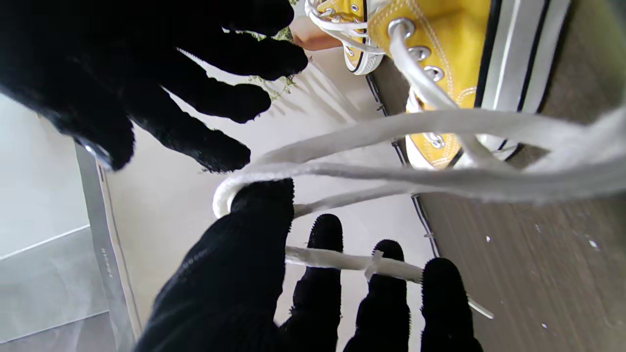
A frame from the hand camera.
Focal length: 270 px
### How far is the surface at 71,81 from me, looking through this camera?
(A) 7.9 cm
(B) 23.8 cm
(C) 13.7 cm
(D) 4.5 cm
A

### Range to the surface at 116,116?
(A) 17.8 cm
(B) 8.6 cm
B

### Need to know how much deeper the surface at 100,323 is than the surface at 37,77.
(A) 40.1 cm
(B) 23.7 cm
A

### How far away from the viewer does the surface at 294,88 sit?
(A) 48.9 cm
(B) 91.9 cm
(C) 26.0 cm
A

